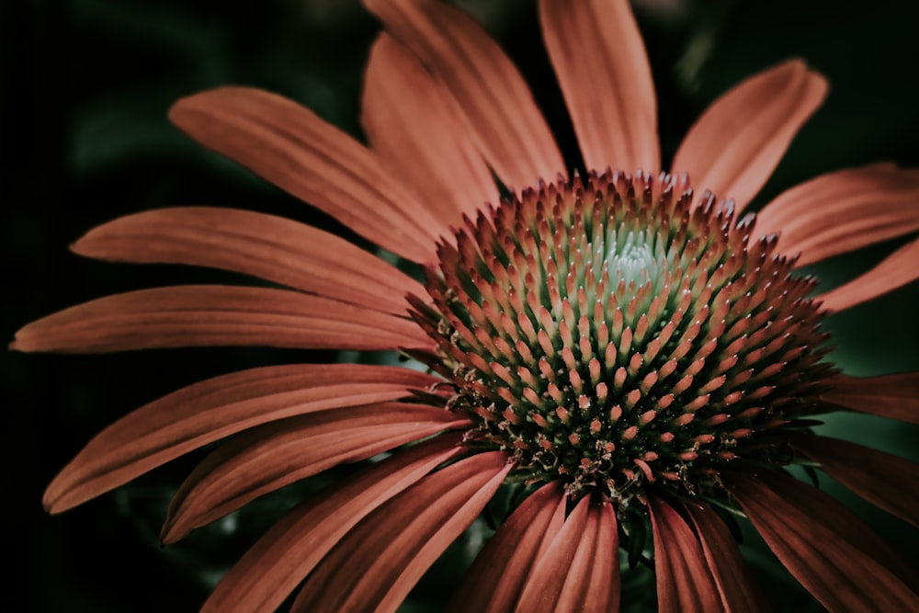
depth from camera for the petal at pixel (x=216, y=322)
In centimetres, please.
Approximately 12 cm

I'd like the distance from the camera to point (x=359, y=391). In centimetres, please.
Approximately 12 cm

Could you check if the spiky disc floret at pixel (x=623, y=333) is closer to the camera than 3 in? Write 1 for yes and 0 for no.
0

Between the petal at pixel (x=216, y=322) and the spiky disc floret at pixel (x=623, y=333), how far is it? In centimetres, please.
Approximately 3 cm

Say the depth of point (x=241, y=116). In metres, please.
Approximately 0.13 m

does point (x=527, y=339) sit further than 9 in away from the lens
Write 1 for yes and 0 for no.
0

